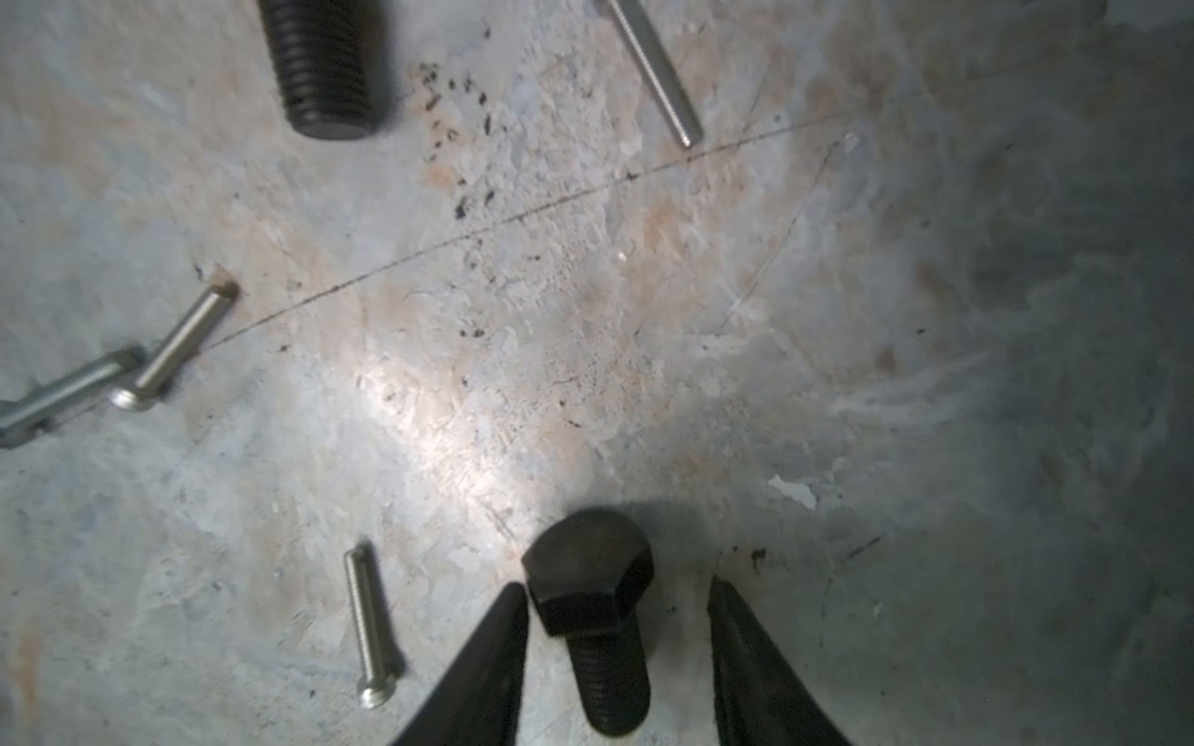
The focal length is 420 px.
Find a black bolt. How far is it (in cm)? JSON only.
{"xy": [308, 27], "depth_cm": 7.9}
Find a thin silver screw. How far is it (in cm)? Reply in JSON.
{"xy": [375, 687], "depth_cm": 10.8}
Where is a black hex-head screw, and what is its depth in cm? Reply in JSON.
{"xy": [591, 566], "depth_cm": 8.4}
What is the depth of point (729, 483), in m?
0.097
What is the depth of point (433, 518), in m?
0.103
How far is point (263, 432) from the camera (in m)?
0.105
